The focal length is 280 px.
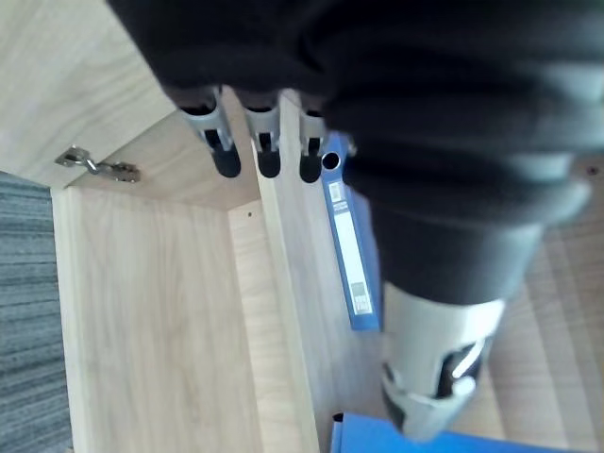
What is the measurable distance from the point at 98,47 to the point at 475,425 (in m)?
0.695

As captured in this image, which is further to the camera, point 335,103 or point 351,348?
point 351,348

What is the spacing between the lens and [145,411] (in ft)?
1.578

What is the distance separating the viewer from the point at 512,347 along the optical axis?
449mm

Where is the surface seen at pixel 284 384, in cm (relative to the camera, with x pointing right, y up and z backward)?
(-5.7, -34.2, -64.8)

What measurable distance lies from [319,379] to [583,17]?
0.957ft

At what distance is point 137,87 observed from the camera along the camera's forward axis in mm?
285

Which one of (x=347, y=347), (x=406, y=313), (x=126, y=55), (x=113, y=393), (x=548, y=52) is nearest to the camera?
(x=548, y=52)

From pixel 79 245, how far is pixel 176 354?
0.255 metres

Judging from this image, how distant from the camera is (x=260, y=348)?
2.226ft

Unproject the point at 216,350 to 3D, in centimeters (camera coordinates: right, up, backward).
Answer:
(-20.3, -25.3, -62.1)

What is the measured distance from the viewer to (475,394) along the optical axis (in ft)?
1.550

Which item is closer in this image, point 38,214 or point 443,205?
point 443,205

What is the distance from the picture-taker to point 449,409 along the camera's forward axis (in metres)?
0.069

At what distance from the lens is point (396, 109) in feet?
0.153

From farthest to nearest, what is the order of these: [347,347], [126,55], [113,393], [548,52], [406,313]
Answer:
[113,393], [347,347], [126,55], [406,313], [548,52]

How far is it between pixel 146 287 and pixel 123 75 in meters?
0.377

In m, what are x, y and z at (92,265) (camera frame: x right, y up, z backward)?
(-0.354, -0.051, -0.463)

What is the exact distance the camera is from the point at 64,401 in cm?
44.5

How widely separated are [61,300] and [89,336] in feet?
0.292

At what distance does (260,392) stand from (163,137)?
589 millimetres

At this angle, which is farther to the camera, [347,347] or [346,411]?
[347,347]

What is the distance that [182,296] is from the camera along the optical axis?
58.1 centimetres
